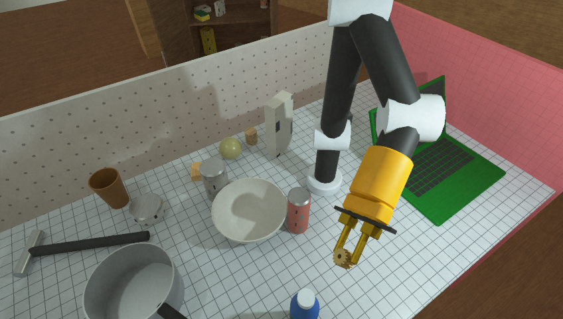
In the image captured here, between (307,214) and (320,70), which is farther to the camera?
(320,70)

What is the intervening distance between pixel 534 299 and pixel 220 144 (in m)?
1.550

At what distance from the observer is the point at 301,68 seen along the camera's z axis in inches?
54.93

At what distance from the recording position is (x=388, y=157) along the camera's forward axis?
441 mm

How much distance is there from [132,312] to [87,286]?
0.108 m

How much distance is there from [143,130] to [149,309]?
706 millimetres

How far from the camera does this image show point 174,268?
2.013 feet

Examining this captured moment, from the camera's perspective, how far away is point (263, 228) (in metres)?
0.765

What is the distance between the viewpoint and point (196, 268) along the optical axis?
70.0 cm

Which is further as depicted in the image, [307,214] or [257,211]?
[257,211]

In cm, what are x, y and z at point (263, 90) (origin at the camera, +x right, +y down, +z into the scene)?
(-7.9, -31.2, 134.8)

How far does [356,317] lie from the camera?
0.626 metres

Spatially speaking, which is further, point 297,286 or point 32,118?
point 32,118

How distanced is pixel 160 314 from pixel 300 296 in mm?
262

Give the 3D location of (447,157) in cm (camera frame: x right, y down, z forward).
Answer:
(50.6, -0.5, 91.4)

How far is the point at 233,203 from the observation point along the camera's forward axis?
798 millimetres

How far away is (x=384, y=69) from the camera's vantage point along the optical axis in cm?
44.1
